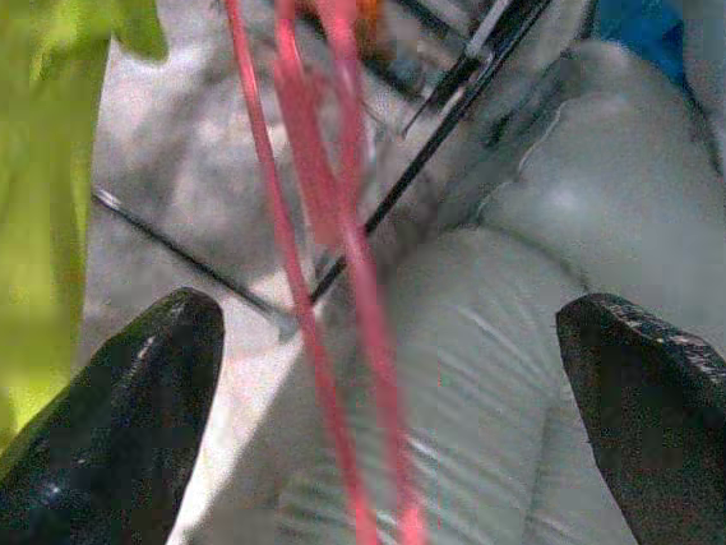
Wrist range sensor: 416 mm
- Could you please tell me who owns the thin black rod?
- Sorry, the photo can't show that.
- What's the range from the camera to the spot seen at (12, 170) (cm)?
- 24.1 cm.
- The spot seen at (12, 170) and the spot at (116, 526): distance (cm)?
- 23.9 cm.
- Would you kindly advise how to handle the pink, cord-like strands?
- Please grasp them gently and lift slowly so they don't snag on anything nearby.
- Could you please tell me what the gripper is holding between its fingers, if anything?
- Nothing appears to be gripped.
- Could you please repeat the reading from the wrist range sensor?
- The wrist range sensor reads 416 mm.
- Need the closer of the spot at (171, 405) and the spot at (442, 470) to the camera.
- The spot at (171, 405).
